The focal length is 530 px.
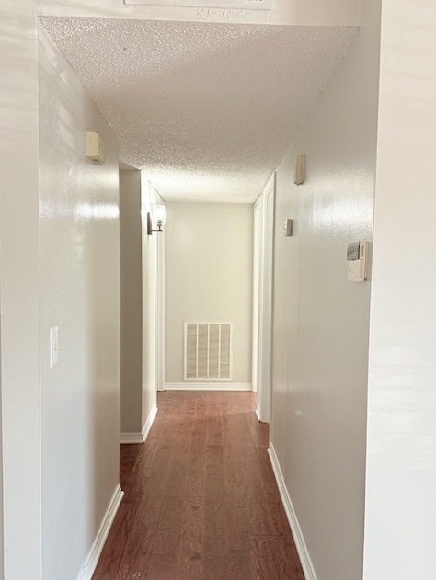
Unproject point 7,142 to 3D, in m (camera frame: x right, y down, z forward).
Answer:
(-0.64, -0.45, 1.65)

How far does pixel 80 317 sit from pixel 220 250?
13.2 feet

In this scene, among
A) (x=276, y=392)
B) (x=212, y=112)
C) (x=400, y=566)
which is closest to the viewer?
(x=400, y=566)

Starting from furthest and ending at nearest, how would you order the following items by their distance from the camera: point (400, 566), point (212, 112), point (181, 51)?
point (212, 112) > point (181, 51) > point (400, 566)

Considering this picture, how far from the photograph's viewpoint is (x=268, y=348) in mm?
4458

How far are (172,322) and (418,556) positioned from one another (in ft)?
15.6

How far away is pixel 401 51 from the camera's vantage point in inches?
55.9

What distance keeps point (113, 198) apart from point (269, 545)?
1977mm

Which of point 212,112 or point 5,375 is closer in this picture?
point 5,375

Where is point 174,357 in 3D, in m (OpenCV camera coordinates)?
(-0.50, 0.78, 6.05)

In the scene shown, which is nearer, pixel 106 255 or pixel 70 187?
pixel 70 187

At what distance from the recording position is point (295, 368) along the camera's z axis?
2.72 meters

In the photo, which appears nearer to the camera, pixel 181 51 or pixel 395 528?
pixel 395 528

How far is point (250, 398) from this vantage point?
5.68 meters

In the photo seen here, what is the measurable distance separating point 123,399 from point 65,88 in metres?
2.70

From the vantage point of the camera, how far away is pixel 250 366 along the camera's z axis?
239 inches

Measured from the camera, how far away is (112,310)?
2.90 metres

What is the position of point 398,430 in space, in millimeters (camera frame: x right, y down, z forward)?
(503, 392, 1438)

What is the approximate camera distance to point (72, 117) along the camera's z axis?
6.68 feet

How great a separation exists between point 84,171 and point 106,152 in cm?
43

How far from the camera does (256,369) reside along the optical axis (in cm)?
584

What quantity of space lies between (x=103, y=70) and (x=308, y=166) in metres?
1.00

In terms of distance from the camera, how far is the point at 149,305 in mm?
4632
